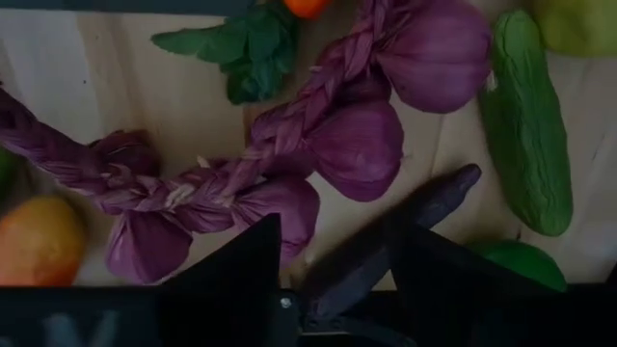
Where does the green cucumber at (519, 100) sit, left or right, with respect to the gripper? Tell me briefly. Should be right.
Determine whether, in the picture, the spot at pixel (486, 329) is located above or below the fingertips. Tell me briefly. The spot at pixel (486, 329) appears below the fingertips in the picture.
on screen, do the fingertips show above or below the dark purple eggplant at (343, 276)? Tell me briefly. In the picture, the fingertips are above the dark purple eggplant at (343, 276).
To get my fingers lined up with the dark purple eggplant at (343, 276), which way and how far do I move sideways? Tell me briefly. Estimate: 1.4 cm right.
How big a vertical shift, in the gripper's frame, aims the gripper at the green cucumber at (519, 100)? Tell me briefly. Move 3.5 cm up.
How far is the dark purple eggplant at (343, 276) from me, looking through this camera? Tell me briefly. Maybe 23.2 cm.
